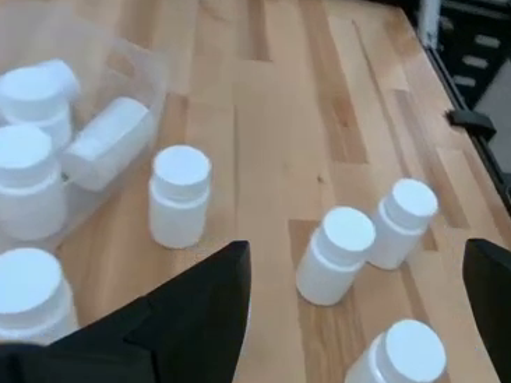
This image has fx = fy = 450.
What's the actual width across the cap near (x=183, y=168) in cm? Roughly is fine. Answer: 3 cm
How far away does the cap near (x=183, y=168) sit from the point where this was shot in cm? Roughly is fine. Answer: 29 cm
Where along the depth axis is the bottle near (x=394, y=373), counting from the camera in cm? Roughly is fine. Answer: 24 cm
